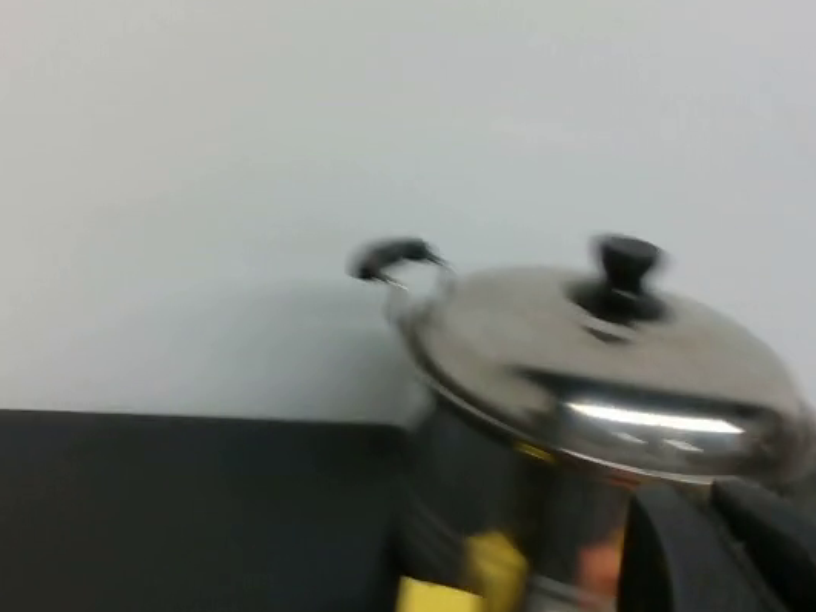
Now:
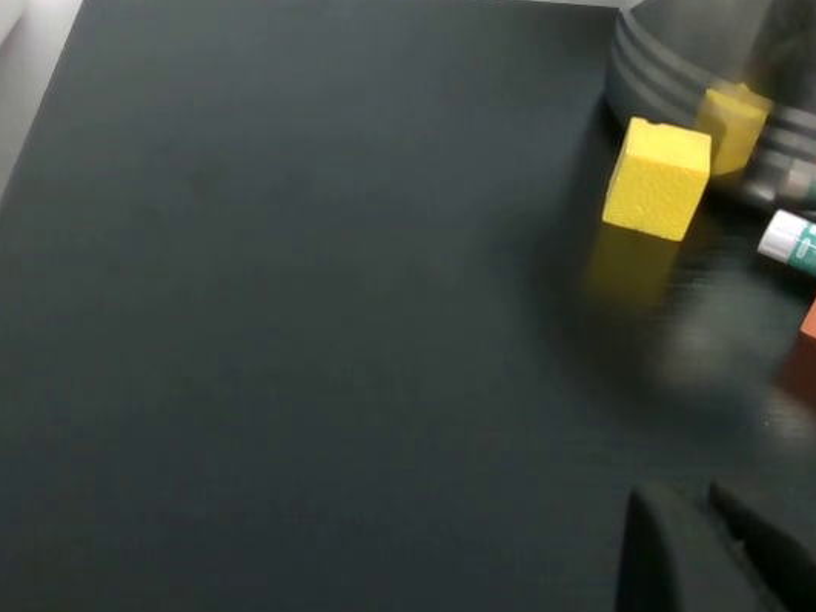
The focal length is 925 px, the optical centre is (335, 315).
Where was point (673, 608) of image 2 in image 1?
on the gripper
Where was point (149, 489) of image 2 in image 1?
out of view
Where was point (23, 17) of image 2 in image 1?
out of view
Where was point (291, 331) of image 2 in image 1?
out of view
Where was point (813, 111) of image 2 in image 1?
[558, 578]
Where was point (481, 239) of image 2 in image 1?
out of view
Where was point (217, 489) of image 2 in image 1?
out of view
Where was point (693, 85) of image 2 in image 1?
[459, 544]
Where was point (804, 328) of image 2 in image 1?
out of view
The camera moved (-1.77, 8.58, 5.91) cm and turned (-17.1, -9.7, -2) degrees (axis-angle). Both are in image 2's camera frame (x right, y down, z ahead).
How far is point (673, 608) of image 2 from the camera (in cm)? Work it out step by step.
Match in image 1: it moves with the camera, so can't triangulate
Depth ≈ 8.4 cm
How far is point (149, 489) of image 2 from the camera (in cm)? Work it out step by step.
Match in image 1: out of view, so can't triangulate
Depth ≈ 28.5 cm
